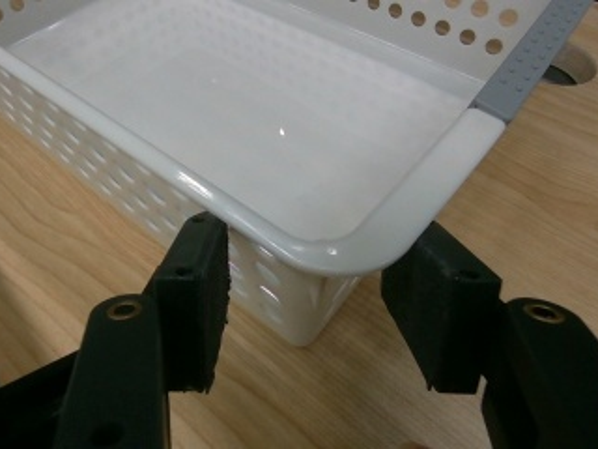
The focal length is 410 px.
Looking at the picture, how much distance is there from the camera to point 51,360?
0.145 meters

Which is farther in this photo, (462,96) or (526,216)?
(462,96)

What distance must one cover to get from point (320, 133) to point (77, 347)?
150 mm

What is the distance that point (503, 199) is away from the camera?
198 mm

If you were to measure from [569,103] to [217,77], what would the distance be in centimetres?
20.0

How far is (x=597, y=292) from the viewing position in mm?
173

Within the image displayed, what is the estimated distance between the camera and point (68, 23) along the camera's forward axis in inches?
10.51

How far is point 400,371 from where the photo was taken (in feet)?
0.497

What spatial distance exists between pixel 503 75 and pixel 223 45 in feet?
0.656

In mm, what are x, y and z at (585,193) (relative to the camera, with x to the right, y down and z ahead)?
(135, -15, 202)

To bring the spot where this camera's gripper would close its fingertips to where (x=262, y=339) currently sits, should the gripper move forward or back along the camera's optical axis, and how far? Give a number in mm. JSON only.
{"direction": "forward", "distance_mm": 42}

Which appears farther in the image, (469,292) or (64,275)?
(64,275)

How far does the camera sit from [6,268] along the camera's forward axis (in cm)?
16.5

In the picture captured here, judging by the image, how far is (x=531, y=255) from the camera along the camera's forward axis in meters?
0.181

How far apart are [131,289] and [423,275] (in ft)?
0.410

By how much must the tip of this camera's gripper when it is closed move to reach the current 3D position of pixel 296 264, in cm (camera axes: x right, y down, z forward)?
(0.0, 0.1, -4.1)

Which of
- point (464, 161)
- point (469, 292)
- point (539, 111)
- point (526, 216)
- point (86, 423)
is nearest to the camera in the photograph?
point (86, 423)

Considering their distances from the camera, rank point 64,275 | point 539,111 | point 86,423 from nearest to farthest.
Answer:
1. point 86,423
2. point 64,275
3. point 539,111

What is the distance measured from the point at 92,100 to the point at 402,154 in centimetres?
17.6

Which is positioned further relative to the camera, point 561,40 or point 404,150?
point 404,150

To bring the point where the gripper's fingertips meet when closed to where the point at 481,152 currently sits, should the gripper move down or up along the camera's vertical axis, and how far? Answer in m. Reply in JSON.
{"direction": "up", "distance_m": 0.024}

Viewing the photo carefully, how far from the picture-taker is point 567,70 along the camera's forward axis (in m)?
0.265

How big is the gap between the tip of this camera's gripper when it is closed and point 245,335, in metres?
0.059

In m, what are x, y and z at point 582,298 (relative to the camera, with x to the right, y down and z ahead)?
(0.113, 0.030, 0.172)

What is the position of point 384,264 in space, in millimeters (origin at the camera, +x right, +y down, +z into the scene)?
(14, 7, 70)

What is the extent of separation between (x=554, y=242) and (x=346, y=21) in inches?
6.92

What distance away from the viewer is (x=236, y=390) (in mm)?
144
